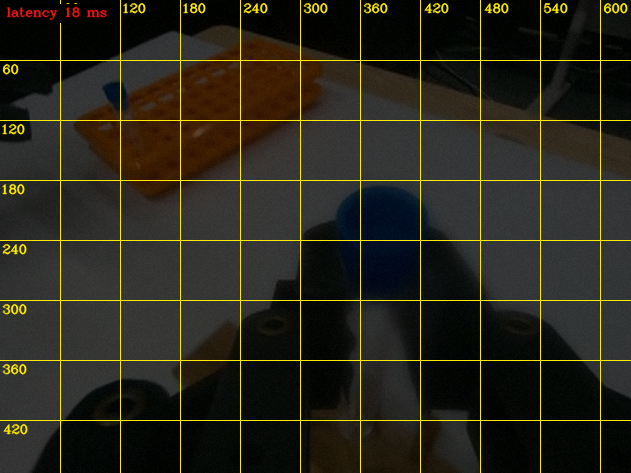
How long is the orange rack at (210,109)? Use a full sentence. Judging from the image, the orange rack at (210,109) is about 24.5 centimeters long.
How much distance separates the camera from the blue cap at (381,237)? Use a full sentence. From the lens, the blue cap at (381,237) is about 8.7 centimeters away.
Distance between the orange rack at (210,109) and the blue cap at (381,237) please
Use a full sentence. The distance from the orange rack at (210,109) to the blue cap at (381,237) is 38.1 centimeters.
